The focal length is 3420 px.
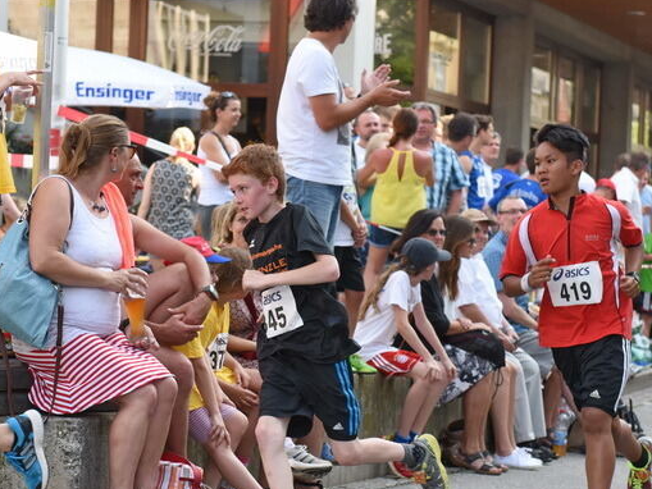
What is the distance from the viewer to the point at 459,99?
4566 cm

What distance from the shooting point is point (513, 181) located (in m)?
29.5

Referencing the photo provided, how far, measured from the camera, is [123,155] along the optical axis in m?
14.3

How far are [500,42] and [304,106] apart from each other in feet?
97.9

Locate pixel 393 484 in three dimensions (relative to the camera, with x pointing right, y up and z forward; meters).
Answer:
(0.39, -1.38, 19.65)

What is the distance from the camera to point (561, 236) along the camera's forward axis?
16001 mm

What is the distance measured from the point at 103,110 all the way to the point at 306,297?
27.4m

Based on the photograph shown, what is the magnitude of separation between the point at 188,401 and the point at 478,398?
586cm

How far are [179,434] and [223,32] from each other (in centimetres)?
2536

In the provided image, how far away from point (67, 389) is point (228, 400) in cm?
262

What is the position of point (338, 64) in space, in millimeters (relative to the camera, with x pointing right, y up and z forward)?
(139, 1952, 37124)

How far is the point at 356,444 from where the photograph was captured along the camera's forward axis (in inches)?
603

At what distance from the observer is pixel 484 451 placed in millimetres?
21623

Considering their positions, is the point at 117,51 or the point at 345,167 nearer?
the point at 345,167

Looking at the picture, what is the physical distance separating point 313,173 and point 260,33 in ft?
71.3

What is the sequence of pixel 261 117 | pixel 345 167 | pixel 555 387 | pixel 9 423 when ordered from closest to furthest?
pixel 9 423 < pixel 345 167 < pixel 555 387 < pixel 261 117

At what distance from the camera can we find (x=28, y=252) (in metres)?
14.0

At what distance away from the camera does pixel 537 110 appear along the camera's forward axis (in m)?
50.8

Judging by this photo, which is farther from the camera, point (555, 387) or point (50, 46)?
point (555, 387)

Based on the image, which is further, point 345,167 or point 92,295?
point 345,167

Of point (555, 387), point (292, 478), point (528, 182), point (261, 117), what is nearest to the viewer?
point (292, 478)

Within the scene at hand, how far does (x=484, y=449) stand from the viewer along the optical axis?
71.0 feet

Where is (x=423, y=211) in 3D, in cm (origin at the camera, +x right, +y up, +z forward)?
(60, 20, 2120)
